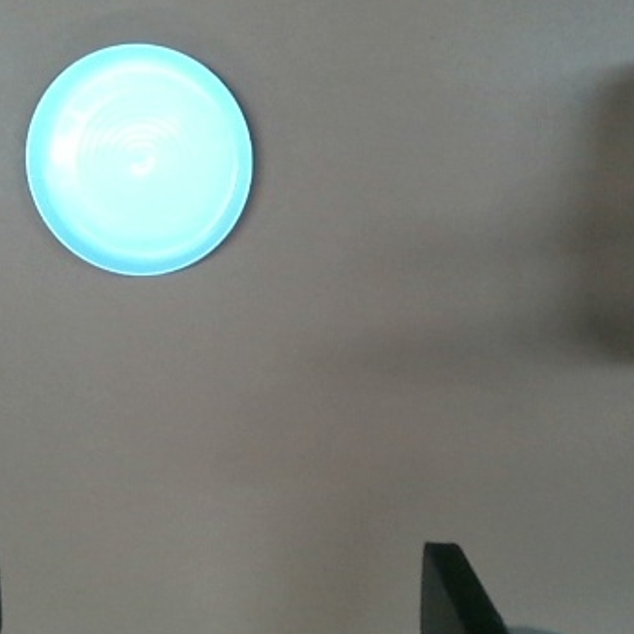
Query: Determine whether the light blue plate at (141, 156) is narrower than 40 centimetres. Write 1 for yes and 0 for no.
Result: 1
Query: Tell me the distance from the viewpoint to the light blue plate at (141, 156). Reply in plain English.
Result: The light blue plate at (141, 156) lies at roughly 59.2 centimetres from the camera.
